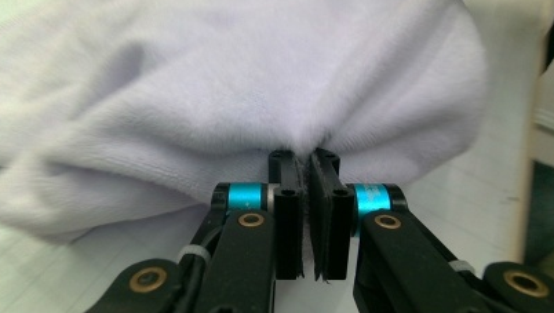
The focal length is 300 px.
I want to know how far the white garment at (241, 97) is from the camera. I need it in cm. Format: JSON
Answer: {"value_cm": 11.4}
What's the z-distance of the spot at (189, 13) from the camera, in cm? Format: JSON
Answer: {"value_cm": 17.6}
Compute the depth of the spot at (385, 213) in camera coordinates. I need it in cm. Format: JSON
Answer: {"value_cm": 7.6}
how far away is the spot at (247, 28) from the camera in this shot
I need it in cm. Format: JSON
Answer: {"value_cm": 15.4}
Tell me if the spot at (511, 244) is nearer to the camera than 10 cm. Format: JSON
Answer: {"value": false}
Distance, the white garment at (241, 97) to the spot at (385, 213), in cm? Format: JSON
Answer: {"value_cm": 6.7}
